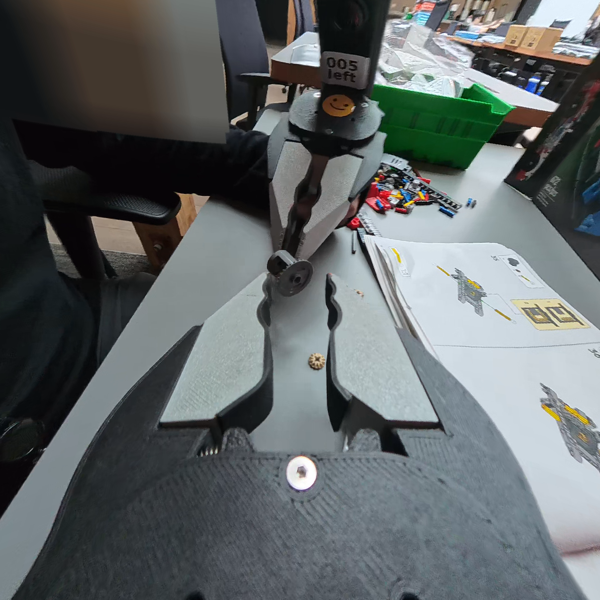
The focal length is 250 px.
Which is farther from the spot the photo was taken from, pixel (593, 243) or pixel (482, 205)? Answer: pixel (482, 205)
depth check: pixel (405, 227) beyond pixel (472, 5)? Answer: no
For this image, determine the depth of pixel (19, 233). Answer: 20.3 centimeters
